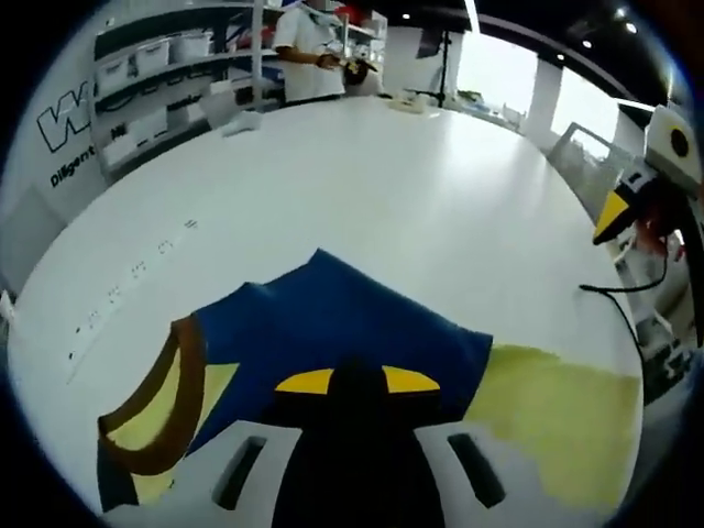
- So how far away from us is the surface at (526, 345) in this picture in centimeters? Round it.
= 14
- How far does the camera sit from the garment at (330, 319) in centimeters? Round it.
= 15
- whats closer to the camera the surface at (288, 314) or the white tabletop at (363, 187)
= surface at (288, 314)
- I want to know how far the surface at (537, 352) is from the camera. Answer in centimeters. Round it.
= 13
